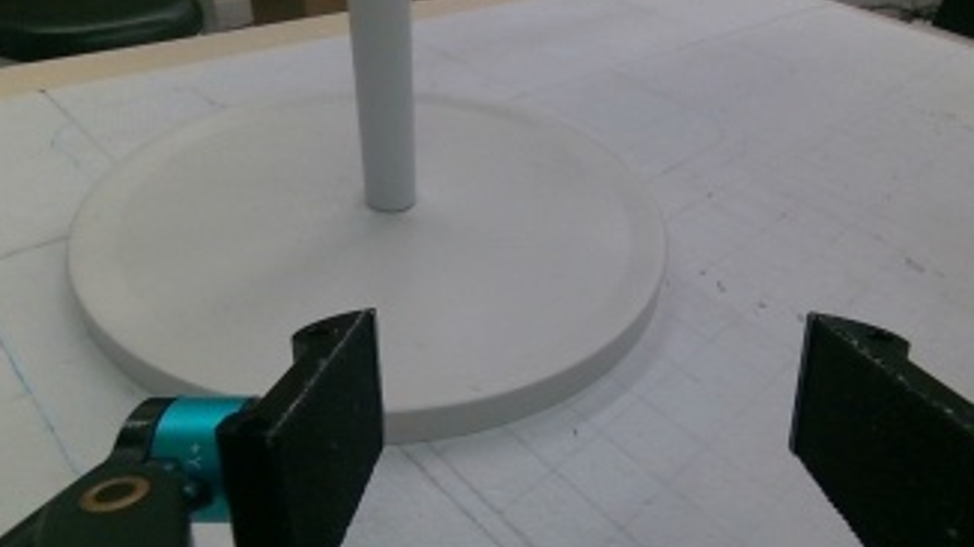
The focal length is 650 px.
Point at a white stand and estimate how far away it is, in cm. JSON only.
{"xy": [234, 246], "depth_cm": 21.5}
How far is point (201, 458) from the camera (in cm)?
7.8
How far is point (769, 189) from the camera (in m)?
0.309
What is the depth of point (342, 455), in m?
0.091
